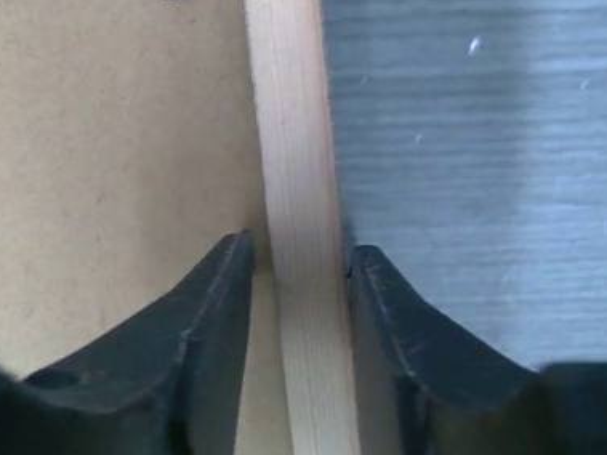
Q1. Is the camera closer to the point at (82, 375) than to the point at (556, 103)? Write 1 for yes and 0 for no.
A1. 1

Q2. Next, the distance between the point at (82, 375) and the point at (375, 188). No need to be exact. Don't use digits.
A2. Ten centimetres.

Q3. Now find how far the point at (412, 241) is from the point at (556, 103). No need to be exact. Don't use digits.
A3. Five centimetres.

